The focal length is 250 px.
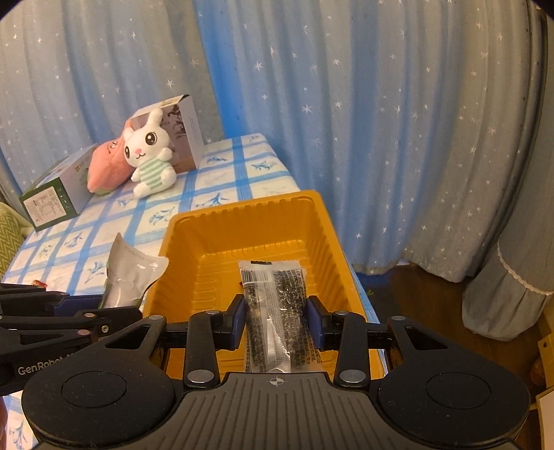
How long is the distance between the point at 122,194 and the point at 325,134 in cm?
61.3

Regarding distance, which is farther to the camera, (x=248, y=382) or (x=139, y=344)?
(x=139, y=344)

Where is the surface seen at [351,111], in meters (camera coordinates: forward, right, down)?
(0.660, 0.218, -0.368)

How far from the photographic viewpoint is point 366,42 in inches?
21.40

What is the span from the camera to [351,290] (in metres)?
0.227

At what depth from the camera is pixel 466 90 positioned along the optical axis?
0.596 meters

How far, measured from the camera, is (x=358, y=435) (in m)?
0.038

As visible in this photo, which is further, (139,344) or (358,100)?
(358,100)

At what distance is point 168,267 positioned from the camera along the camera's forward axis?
0.983ft

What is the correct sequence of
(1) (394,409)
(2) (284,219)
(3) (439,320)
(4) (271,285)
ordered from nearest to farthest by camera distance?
(1) (394,409)
(4) (271,285)
(2) (284,219)
(3) (439,320)

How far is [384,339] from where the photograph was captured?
83mm

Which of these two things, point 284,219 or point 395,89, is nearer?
point 284,219

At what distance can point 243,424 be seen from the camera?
0.138ft

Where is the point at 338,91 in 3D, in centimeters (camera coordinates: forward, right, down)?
(63.0, 17.4, -41.5)

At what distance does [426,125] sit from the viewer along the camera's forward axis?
0.694m

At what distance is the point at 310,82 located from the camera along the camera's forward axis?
649 mm

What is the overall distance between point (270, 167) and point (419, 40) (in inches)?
24.78

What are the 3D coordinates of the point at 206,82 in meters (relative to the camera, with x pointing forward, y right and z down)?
(0.656, -0.206, -0.469)

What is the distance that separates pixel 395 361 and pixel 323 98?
0.758 metres

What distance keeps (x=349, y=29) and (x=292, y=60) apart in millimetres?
190

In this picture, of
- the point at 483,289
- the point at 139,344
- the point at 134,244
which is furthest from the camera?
the point at 483,289

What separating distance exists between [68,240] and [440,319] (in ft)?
4.609

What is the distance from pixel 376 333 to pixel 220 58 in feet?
2.698
